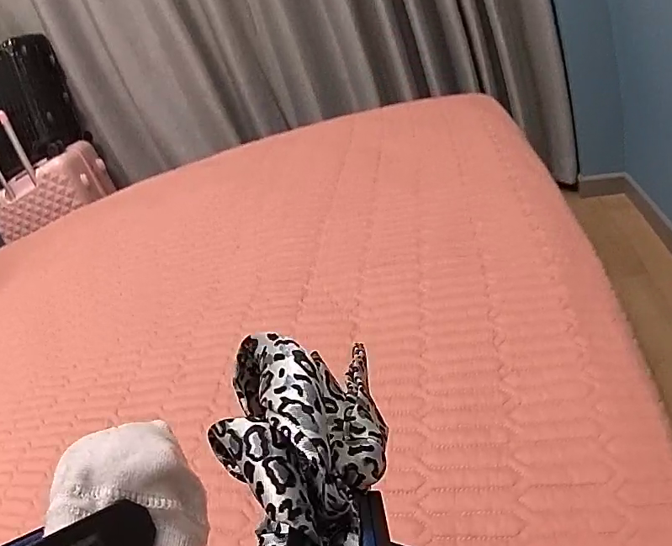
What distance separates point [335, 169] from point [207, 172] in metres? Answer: 0.44 m
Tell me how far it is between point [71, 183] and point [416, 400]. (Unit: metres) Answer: 1.71 m
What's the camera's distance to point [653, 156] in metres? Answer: 1.35 m
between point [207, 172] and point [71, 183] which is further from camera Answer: point [71, 183]
